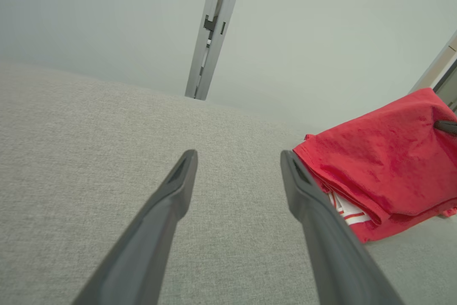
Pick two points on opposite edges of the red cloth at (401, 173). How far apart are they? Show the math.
Physical size: about 15.9 cm
Edges: (375, 110), (422, 221)
Apparent size = sqrt((422 - 375)^2 + (221 - 110)^2) = 121 px
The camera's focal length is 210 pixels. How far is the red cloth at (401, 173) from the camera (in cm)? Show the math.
Distance from the camera = focal length * physical size / apparent size = 210 * 15.9 / 121 = 27.6 cm
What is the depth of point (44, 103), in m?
0.25
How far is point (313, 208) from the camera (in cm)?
7.3
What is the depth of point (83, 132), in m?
0.23
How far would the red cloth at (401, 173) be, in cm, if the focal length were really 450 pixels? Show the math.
Distance from the camera = focal length * physical size / apparent size = 450 * 15.9 / 121 = 59.1 cm
